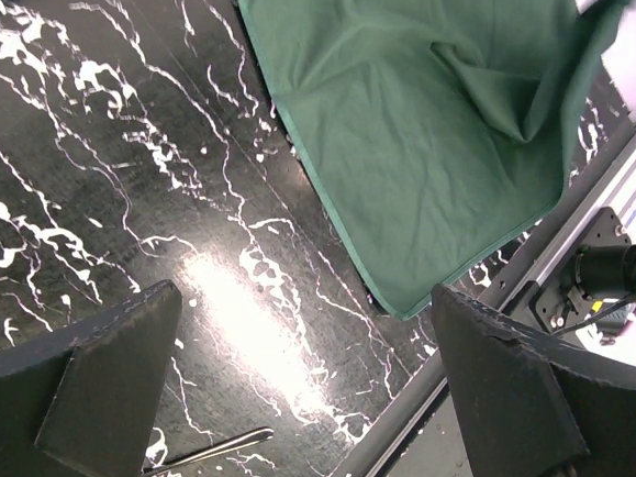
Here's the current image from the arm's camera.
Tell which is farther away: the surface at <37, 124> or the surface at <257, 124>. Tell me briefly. That's the surface at <257, 124>.
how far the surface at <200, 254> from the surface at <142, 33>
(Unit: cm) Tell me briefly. Straight line: 18.7 cm.
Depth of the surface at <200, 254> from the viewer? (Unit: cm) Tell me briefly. About 34.8 cm.
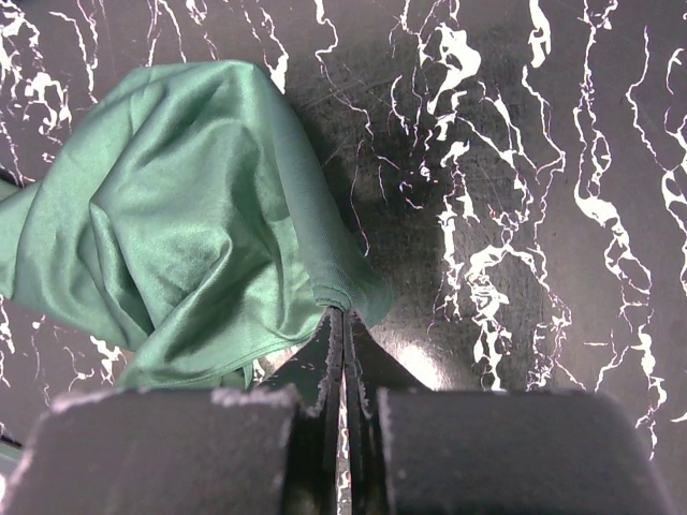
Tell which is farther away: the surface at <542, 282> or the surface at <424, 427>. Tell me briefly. That's the surface at <542, 282>.
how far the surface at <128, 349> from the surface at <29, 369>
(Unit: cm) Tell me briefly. Straight line: 11.3 cm.
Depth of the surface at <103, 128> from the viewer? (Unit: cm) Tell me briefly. About 26.0 cm.
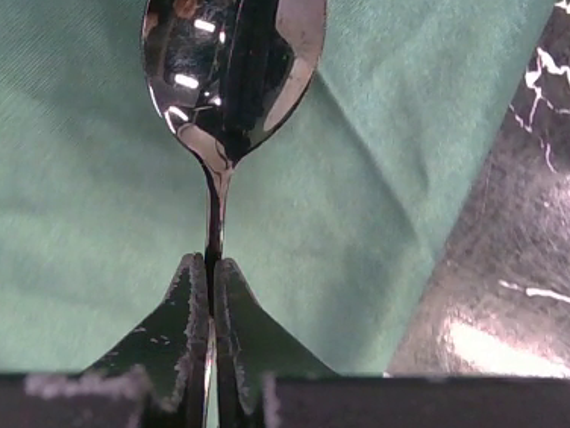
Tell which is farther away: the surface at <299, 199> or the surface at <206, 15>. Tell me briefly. That's the surface at <299, 199>.
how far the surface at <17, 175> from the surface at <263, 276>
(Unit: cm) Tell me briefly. Straight line: 7.4 cm.
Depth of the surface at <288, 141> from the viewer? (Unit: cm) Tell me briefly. About 15.7 cm.
